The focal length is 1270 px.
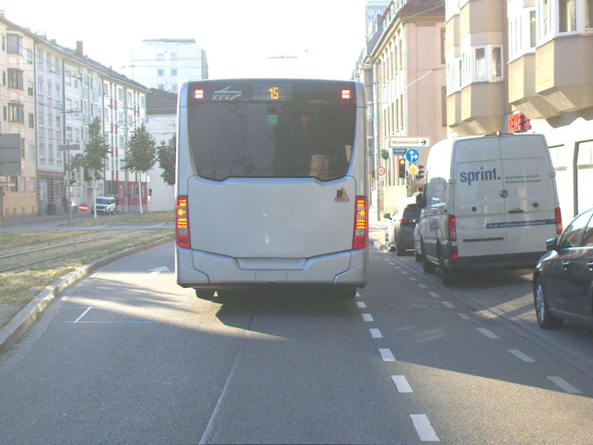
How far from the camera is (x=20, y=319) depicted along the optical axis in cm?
1498

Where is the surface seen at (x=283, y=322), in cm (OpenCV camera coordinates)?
(-17, 125, 1607)

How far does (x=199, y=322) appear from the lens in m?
16.0

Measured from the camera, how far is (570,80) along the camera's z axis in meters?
30.3

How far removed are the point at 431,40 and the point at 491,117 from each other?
30027 mm

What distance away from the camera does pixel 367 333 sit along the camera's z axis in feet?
48.6

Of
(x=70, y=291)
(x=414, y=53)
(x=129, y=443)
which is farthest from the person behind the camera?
(x=414, y=53)

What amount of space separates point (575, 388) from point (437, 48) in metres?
62.7

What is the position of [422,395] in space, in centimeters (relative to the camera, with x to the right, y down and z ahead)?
(99, 135, 1003)

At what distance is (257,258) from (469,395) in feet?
20.8

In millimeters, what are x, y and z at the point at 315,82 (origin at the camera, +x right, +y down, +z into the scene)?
(249, -1775, 16198)

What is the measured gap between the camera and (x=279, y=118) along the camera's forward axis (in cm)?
1613

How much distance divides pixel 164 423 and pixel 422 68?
212 ft

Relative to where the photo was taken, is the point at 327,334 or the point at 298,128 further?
the point at 298,128

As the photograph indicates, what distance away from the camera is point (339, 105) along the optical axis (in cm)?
1611

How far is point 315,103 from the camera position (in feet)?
52.9

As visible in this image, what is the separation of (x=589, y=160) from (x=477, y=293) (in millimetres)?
13737

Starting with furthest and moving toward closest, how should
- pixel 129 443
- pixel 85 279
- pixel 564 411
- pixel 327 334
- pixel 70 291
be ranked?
pixel 85 279 → pixel 70 291 → pixel 327 334 → pixel 564 411 → pixel 129 443

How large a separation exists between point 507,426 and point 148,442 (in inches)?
99.8

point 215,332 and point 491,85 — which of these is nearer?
point 215,332

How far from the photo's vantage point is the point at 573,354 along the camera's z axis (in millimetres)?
12797

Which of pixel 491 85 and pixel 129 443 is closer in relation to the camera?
pixel 129 443

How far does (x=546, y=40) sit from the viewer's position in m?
32.3
